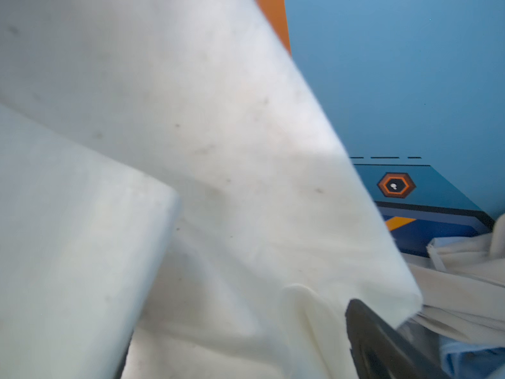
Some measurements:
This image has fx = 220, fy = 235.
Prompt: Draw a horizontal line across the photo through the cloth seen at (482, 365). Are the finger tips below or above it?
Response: In the photo, the finger tips are above the cloth seen at (482, 365).

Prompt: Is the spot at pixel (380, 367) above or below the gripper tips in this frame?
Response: The spot at pixel (380, 367) appears below the gripper tips in the frame.

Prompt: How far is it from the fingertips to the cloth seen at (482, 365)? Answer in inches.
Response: The fingertips are 11.6in from the cloth seen at (482, 365).

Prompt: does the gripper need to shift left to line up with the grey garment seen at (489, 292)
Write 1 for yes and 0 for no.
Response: 0

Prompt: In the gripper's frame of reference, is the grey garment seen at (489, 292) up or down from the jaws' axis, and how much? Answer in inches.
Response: For the arm to point straight at the grey garment seen at (489, 292), its up/down shift in the gripper's frame is 3.0in down.

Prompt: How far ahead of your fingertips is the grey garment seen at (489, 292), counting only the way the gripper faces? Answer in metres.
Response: The grey garment seen at (489, 292): 0.066m.

